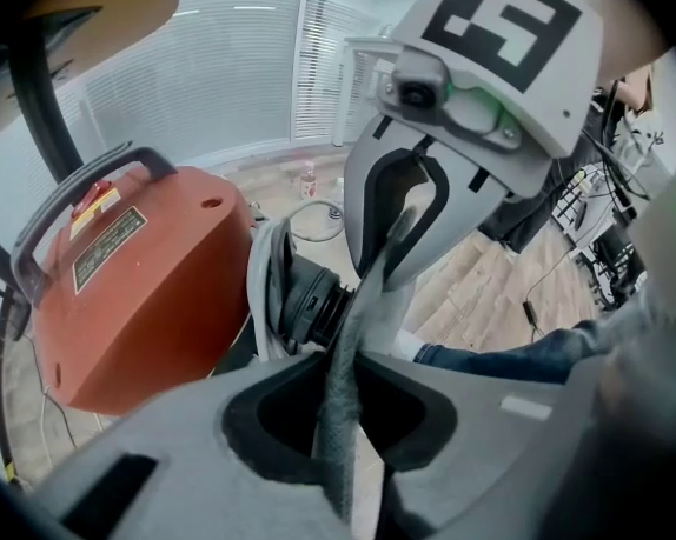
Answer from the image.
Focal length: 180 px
Comparing the surface at x=326, y=262 with the black ribbed inlet @ x=307, y=302, the object at greater depth is the surface at x=326, y=262.
The camera is separated from the surface at x=340, y=350 by 0.10 meters.
Relative to the camera, the surface at x=346, y=246 sits at a depth of 0.66 meters.
From the viewpoint of this photo, the wooden floor @ x=476, y=285 is 0.67 meters away.
